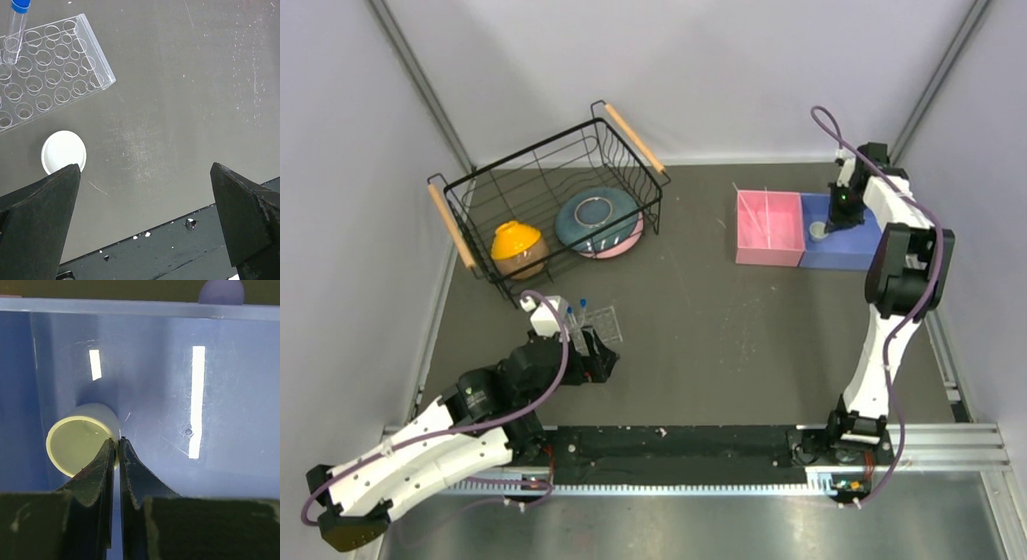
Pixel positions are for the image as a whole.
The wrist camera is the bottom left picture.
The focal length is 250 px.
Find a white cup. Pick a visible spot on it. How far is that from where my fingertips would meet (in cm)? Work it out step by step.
Where the fingertips would meet: at (118, 443), depth ≈ 14.9 cm
White cup: at (80, 441), depth ≈ 17.0 cm
Ahead = object depth - fingertip depth = 17.0 - 14.9 = 2.1 cm
Right of the fingertips ≈ -2.6 cm
Down from the fingertips ≈ 0.1 cm
Total distance = √(ahead² + right² + down²) = √(2.1² + (-2.6)² + 0.1²) = 3.3 cm
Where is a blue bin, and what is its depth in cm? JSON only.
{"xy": [239, 415], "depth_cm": 16.6}
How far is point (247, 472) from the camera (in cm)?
18.3
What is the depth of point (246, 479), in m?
0.19
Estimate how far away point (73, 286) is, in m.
0.15
